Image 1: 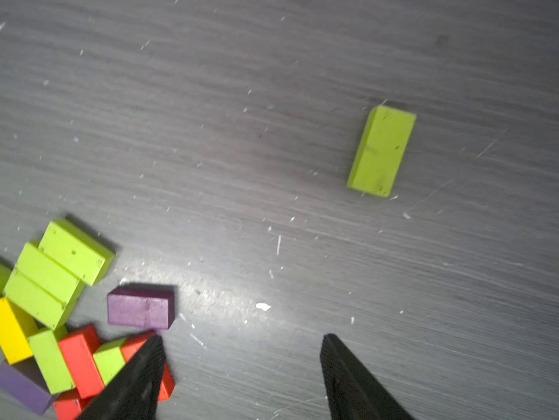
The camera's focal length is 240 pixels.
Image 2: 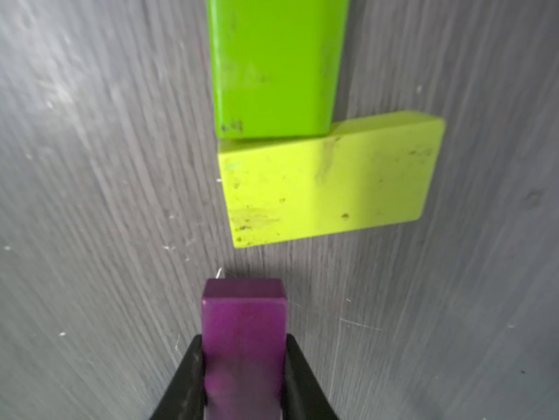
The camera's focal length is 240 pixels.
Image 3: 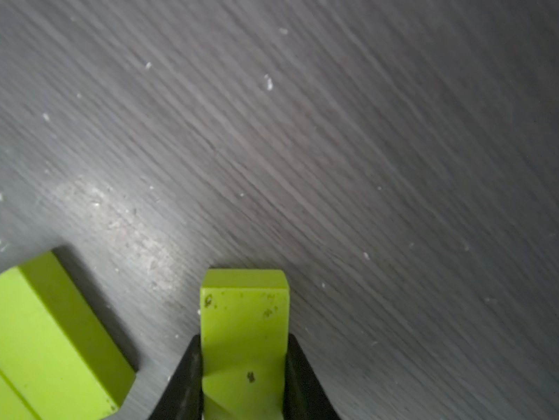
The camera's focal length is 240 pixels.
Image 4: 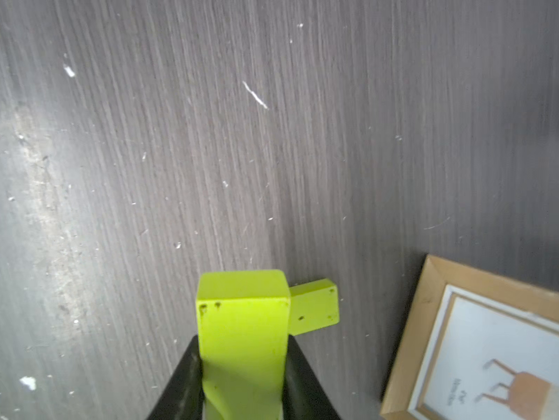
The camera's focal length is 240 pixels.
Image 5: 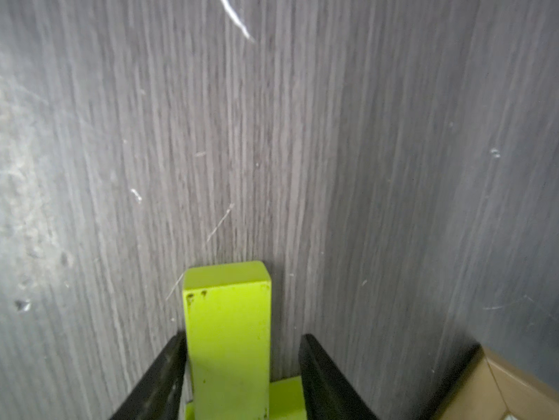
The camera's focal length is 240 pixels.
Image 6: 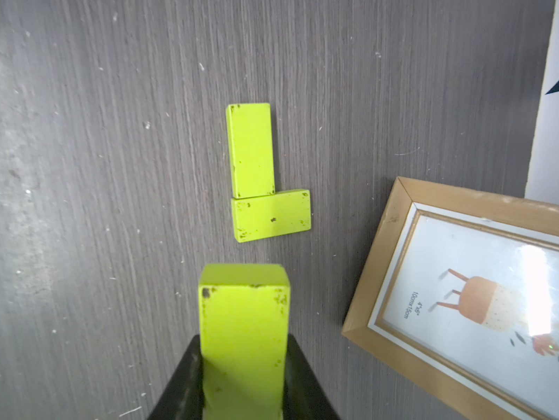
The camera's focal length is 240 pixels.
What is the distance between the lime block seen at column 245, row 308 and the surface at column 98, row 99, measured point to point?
153 millimeters.
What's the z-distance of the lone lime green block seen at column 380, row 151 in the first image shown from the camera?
188 millimeters.
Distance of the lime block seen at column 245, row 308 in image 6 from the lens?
74 millimeters.
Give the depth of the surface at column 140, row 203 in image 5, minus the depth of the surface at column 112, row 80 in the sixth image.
-66 millimeters.
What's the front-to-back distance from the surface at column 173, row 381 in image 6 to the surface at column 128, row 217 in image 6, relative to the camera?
85 millimeters.
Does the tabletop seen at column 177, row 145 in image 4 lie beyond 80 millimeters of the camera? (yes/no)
Yes.
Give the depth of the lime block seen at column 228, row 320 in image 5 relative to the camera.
74 millimeters.
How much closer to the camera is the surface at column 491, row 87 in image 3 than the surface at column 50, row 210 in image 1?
113 millimeters.
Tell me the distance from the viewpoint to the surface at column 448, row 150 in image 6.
249 millimeters.
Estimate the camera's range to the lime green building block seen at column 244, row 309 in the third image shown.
76 millimeters.
